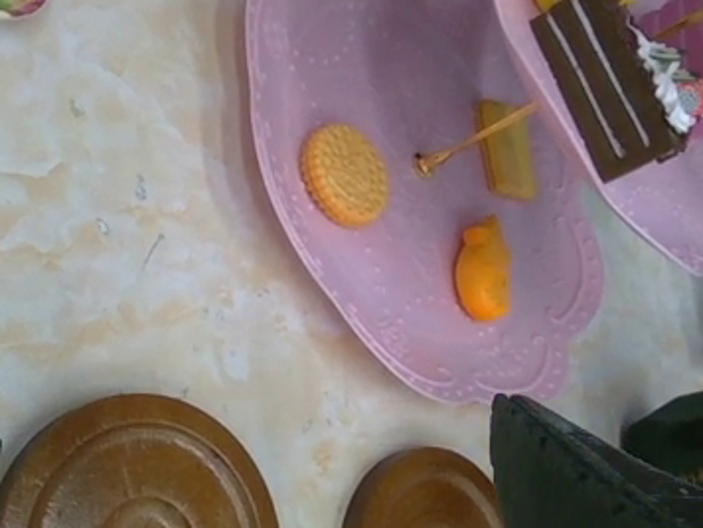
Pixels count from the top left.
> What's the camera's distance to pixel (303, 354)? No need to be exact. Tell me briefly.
Looks like 36 cm.
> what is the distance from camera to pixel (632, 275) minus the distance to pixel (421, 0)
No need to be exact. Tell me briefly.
About 11 cm further away.
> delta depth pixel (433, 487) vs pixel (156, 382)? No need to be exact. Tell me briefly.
Just about 7 cm.
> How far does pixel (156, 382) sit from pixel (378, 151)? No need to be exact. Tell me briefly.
16 cm
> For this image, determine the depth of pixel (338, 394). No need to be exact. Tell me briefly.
Maybe 37 cm.
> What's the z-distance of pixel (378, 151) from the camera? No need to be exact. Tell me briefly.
I'd say 41 cm.
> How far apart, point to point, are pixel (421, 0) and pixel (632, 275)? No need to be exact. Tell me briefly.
I get 24 cm.
